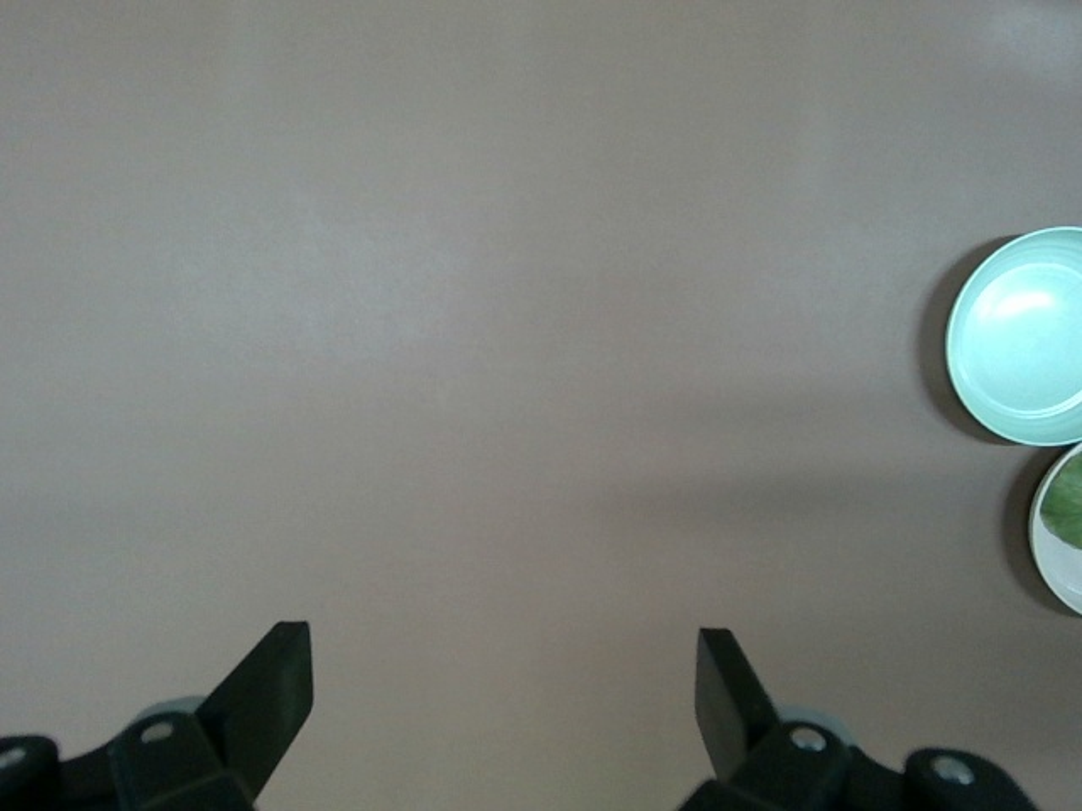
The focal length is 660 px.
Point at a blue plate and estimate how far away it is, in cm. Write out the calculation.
Position in the image: (1016, 316)
Edges: (1014, 240), (1014, 440)
Apparent size = 440 - 240 = 200 px
Actual size ≈ 18.3 cm
Depth = focal length * actual size / apparent size = 660 * 18.3 / 200 = 60.4 cm
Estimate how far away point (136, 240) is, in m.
0.603
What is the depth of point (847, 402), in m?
0.622
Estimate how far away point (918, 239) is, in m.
0.606
